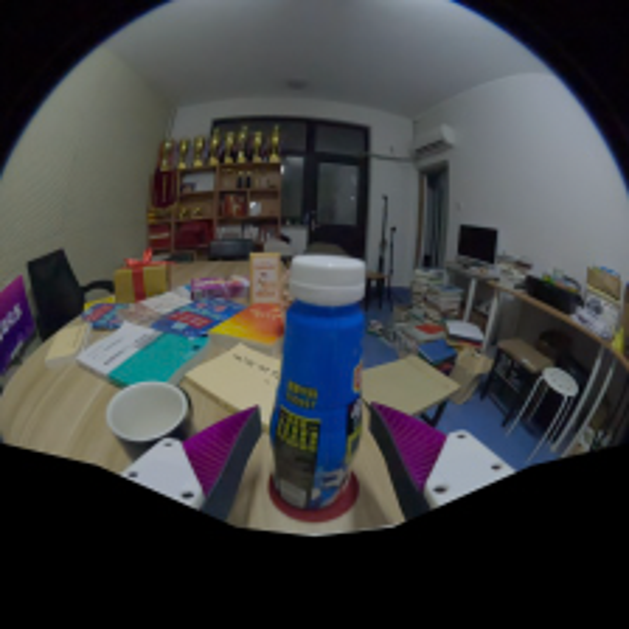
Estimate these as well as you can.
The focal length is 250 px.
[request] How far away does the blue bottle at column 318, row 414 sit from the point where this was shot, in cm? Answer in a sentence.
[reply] In camera coordinates, the blue bottle at column 318, row 414 has a depth of 12.2 cm.
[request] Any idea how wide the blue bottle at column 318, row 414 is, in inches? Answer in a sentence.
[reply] From the image, the width of the blue bottle at column 318, row 414 is estimated at 1.6 in.
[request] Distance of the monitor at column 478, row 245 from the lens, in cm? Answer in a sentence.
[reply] The monitor at column 478, row 245 has a depth from the camera of 201.5 cm.
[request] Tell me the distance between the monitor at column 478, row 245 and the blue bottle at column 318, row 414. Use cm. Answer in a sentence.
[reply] The vector from the monitor at column 478, row 245 to the blue bottle at column 318, row 414 has a length of 261.7 cm.
